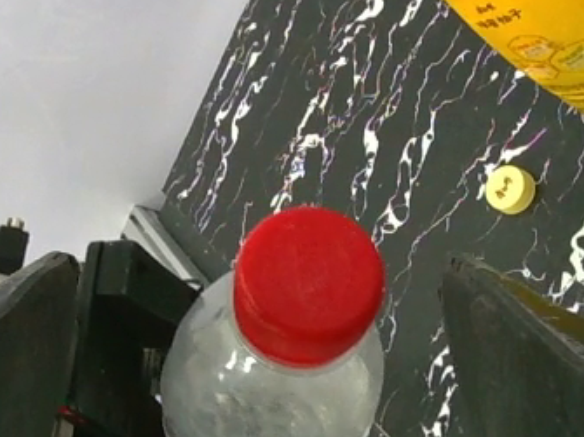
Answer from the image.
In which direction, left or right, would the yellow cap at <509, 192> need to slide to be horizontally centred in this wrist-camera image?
left

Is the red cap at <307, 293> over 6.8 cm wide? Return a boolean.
false

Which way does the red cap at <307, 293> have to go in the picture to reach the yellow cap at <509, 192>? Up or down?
up

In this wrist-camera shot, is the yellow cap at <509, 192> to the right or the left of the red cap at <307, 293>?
right

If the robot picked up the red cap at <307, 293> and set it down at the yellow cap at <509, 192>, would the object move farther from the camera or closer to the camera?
farther

